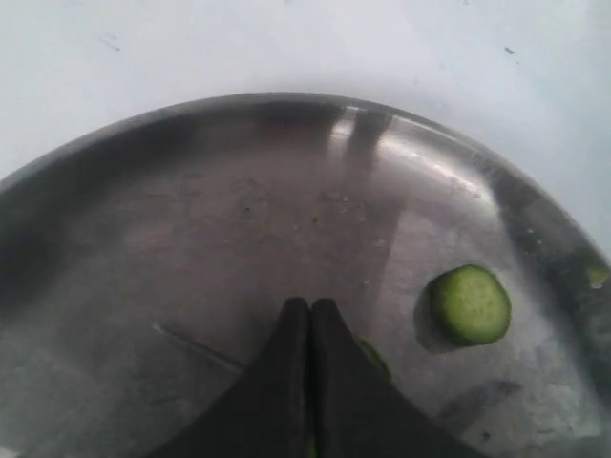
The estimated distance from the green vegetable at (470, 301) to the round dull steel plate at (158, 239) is 0.104 metres.
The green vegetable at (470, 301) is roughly 0.027 metres across.
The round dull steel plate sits 0.144 metres from the camera.
